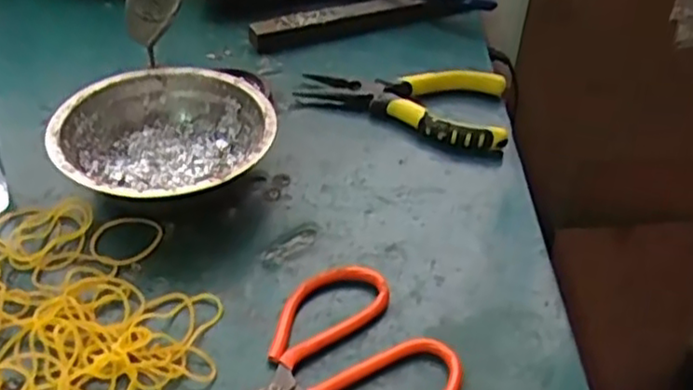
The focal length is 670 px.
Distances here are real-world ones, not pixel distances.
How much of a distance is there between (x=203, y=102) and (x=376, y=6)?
18.4 centimetres

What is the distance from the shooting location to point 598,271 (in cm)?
89.0

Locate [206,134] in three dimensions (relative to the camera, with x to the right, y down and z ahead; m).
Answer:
(-0.091, -0.039, 0.437)

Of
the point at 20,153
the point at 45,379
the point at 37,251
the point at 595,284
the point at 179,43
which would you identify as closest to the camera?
the point at 45,379

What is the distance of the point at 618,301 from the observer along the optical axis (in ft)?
3.004

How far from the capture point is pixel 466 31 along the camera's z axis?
562mm

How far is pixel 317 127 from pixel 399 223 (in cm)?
10.5

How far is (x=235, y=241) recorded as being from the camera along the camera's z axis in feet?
1.258

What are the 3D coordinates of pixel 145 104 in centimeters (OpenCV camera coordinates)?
(-13.1, -5.9, 44.0)

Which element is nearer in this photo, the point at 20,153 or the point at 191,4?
the point at 20,153

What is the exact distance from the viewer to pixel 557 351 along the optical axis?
33.5 centimetres

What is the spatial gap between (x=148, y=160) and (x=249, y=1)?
21.8 cm

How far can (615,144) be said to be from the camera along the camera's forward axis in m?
0.827

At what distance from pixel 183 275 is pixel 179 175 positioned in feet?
0.212

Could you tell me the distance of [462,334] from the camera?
340 millimetres

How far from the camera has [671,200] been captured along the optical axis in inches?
31.99

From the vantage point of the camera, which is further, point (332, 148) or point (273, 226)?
point (332, 148)

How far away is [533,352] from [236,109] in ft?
0.763

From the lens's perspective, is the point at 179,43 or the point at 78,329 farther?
the point at 179,43

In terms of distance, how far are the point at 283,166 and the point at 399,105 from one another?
0.304ft

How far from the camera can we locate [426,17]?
56.1 cm

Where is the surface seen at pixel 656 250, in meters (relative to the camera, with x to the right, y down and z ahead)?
(0.397, 0.071, 0.864)

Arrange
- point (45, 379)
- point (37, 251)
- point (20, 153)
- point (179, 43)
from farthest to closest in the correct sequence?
point (179, 43)
point (20, 153)
point (37, 251)
point (45, 379)
